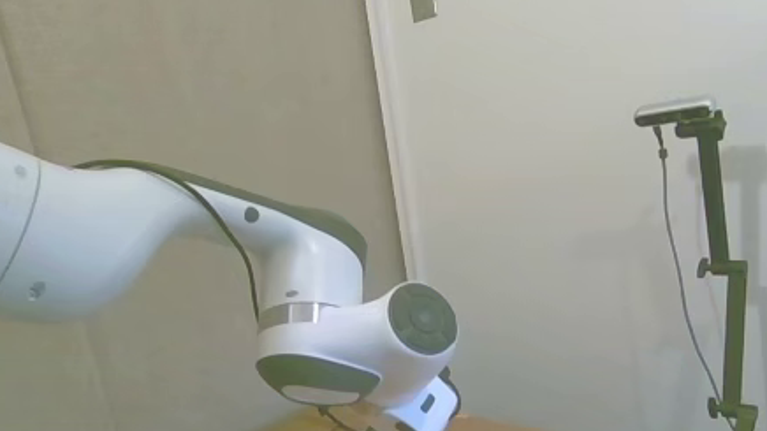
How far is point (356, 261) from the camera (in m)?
0.66
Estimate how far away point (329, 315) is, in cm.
60.2
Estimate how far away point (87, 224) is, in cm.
45.2
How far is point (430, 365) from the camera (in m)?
0.61
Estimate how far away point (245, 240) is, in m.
0.62
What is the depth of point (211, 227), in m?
0.58
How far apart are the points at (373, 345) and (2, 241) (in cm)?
28.0
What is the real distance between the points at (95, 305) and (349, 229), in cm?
24.6
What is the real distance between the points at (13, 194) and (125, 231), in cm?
7.3
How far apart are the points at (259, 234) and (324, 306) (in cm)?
8.7
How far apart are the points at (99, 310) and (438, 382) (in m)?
0.36
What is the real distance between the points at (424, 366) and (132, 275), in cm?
24.8
